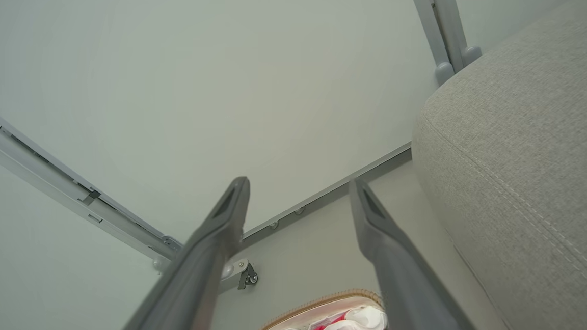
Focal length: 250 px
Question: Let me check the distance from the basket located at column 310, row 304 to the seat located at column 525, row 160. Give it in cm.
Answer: 39.8

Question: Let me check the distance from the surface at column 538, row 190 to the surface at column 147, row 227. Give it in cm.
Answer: 95.9

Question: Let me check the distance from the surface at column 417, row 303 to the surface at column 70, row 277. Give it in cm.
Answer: 75.8

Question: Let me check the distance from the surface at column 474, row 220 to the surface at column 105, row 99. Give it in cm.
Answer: 76.6

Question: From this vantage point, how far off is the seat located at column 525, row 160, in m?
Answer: 0.217

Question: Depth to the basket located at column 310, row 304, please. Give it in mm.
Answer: 460

